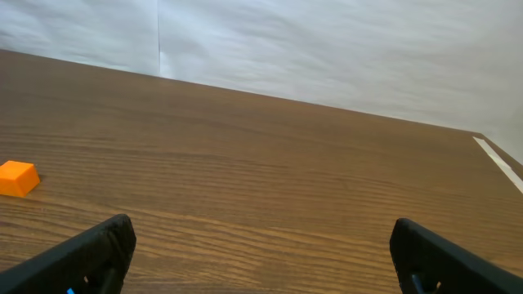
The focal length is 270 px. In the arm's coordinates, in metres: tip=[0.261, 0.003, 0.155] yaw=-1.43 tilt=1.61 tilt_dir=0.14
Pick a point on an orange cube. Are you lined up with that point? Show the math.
Orange cube: at (19, 175)
Spot straight below the gripper: below the image
Offset right in the image ≈ -0.243 m
Offset up in the image ≈ 0.135 m
Image right, in the arm's axes = (cos(yaw), sin(yaw)) = (cos(-1.43), sin(-1.43)) = (0.140, -0.990)
Image up, in the arm's axes = (-sin(yaw), cos(yaw)) = (0.990, 0.140)
Move = offset right × image right + offset up × image up = -0.243 × (0.140, -0.990) + 0.135 × (0.990, 0.140) = (0.100, 0.259) m
Goal = tip + move = (0.261, 0.003) + (0.100, 0.259) = (0.361, 0.262) m
Length of the move = √(0.100² + 0.259²) = 0.278 m
Lined up (within 0.02 m)? 0.278 ≥ 0.02, so no
